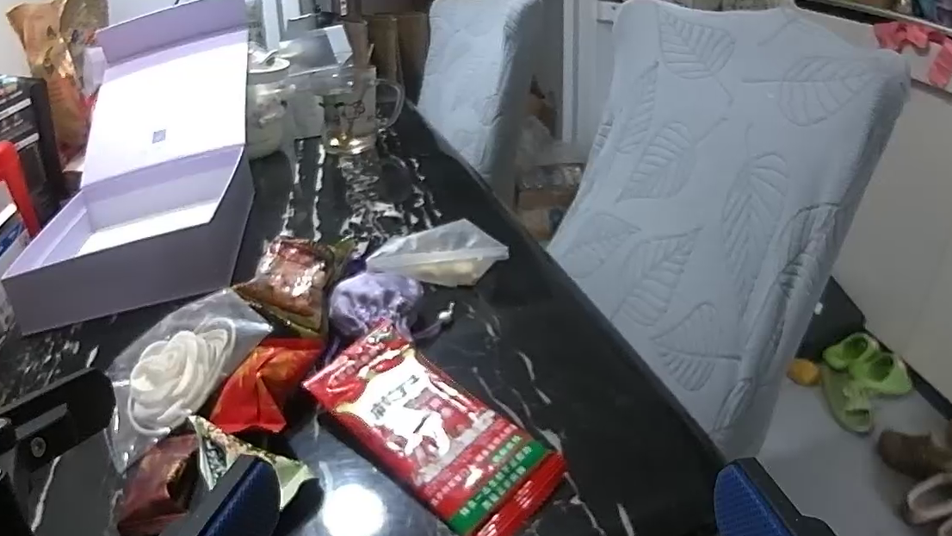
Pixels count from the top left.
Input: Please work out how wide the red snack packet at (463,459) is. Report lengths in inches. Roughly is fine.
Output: 2
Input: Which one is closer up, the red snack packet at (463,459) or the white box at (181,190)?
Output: red snack packet
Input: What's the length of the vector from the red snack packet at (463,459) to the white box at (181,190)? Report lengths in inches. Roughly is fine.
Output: 20
